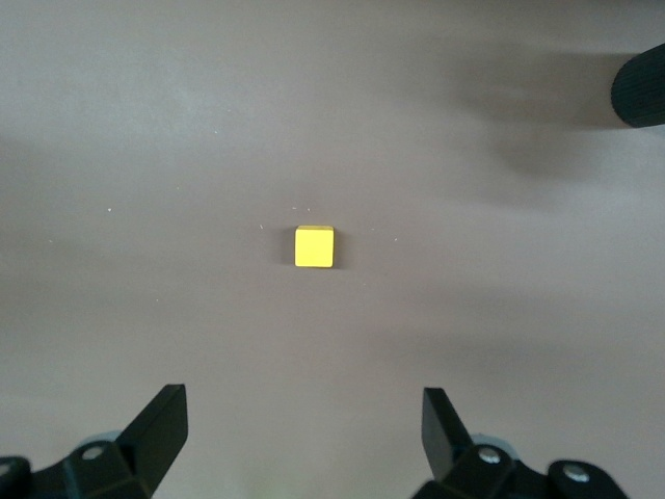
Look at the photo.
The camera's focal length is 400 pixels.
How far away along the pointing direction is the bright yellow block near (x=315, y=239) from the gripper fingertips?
37.2cm
